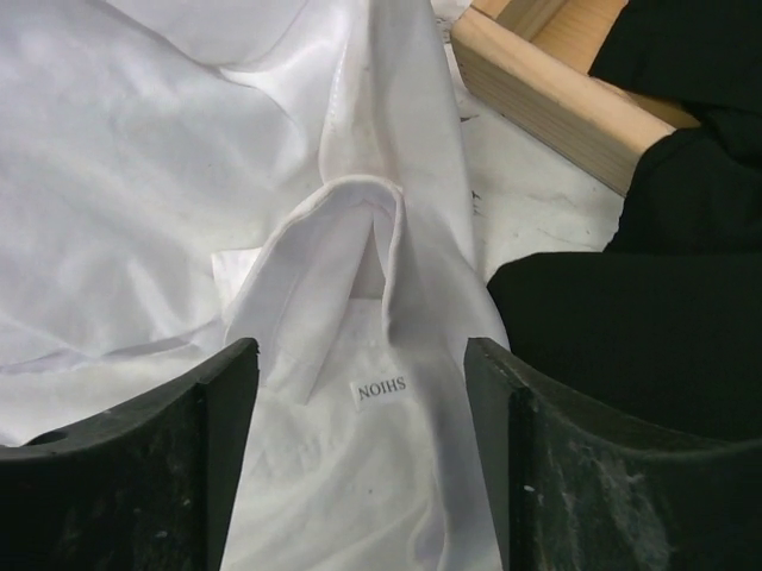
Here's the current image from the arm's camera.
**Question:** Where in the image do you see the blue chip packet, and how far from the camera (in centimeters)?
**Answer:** I'd need a view that shows the blue chip packet, and this one doesn't.

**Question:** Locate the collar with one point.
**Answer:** (345, 237)

